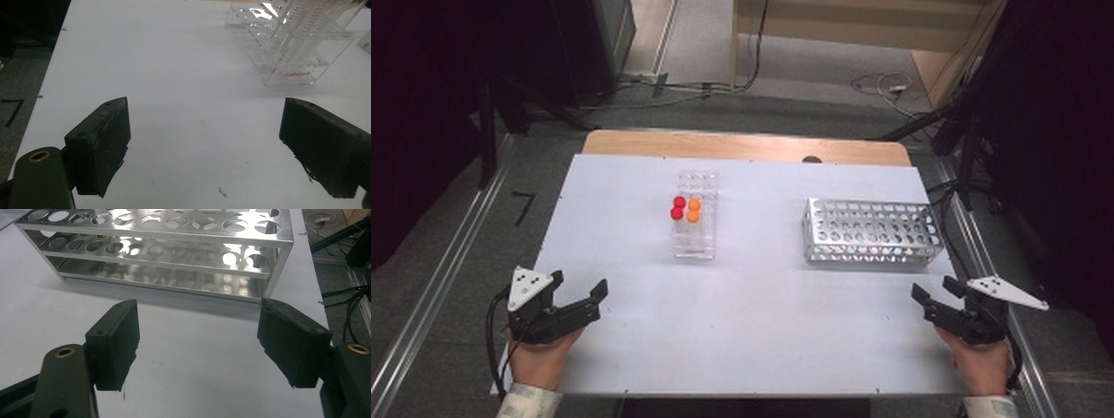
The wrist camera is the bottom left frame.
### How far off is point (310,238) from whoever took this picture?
136.9 cm

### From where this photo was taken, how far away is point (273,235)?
13.5 cm

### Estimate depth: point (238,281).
19.3 cm

